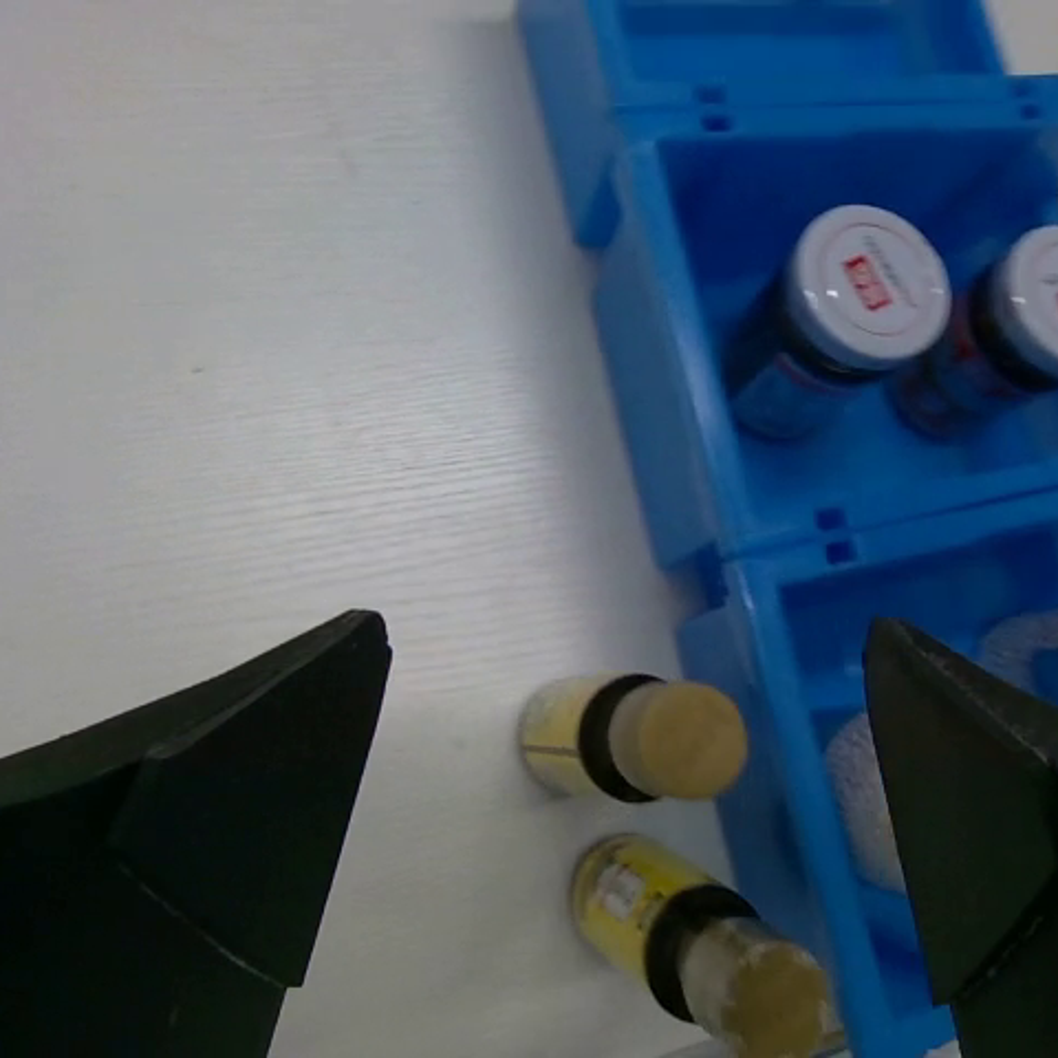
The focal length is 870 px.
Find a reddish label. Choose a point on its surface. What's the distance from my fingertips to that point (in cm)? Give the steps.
Where the fingertips would meet: pixel (620, 634), depth ≈ 14.9 cm
Reddish label: pixel (860, 274), depth ≈ 31.2 cm
Ahead = object depth − fingertip depth = 31.2 − 14.9 = 16.3 cm
Right of the fingertips ≈ 8.1 cm
Down from the fingertips ≈ -11.2 cm
Distance = √(ahead² + right² + down²) = √(16.3² + 8.1² + (-11.2)²) = 21.4 cm
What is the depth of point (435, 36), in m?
0.396
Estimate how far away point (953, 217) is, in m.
0.397
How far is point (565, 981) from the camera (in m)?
0.329
